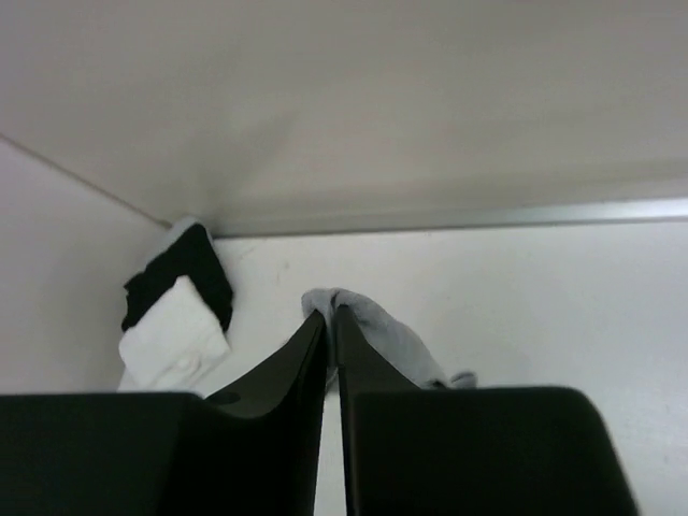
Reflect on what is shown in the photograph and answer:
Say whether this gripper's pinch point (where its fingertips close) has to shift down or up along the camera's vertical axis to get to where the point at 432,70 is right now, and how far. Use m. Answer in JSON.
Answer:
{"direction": "up", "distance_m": 0.162}

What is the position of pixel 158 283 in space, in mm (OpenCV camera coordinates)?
(-295, 34, 663)

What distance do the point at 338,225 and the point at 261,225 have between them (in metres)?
0.148

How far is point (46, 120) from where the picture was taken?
0.532 meters

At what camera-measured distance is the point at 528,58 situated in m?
0.286

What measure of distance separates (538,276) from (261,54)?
13.04 inches

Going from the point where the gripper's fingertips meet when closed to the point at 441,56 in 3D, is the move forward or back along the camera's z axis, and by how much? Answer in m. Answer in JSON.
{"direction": "forward", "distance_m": 0.152}

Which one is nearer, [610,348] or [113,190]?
[610,348]

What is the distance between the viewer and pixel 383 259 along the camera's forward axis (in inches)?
20.85

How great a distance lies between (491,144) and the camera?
15.07 inches

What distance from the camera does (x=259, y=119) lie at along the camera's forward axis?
0.427 m

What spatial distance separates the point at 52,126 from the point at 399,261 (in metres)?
0.484

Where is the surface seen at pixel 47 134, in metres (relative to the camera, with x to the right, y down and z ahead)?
(-0.411, -0.175, 0.575)

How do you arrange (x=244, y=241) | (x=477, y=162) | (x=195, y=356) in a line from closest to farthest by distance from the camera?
(x=477, y=162)
(x=195, y=356)
(x=244, y=241)

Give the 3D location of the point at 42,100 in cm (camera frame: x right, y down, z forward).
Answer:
(-35.3, -18.8, 48.6)

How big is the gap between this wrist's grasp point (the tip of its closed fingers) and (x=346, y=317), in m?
0.017

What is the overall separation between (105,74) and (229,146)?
0.138 meters

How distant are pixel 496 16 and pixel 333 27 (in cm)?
10.9

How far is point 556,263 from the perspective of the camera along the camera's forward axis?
423 millimetres

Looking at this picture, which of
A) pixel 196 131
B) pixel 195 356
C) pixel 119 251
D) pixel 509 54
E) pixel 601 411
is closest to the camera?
pixel 509 54

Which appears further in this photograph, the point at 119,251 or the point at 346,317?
the point at 119,251

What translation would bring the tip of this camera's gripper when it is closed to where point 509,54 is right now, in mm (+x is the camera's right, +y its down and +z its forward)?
(117, -161, 137)

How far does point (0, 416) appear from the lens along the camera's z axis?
1.33 inches

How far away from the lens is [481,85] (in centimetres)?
31.8

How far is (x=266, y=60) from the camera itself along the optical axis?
0.342 m

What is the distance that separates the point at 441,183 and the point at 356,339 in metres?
0.386

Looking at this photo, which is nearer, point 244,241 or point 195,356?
point 195,356
